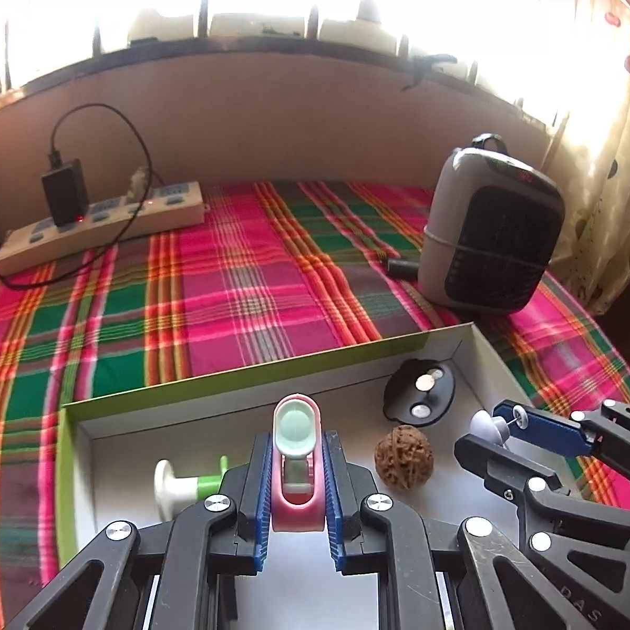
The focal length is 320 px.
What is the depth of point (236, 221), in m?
0.319
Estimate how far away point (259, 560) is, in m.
0.066
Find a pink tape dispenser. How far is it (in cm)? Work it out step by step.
Position in the image: (297, 487)
Edges: (272, 462), (322, 462)
Span in the image = 322 - 272 = 50 px
True span ≈ 1.7 cm
Depth = focal length * true span / span in the image = 320 * 1.7 / 50 = 10.9 cm
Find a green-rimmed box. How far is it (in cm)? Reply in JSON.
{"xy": [111, 442], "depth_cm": 15.1}
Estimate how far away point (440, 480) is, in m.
0.154
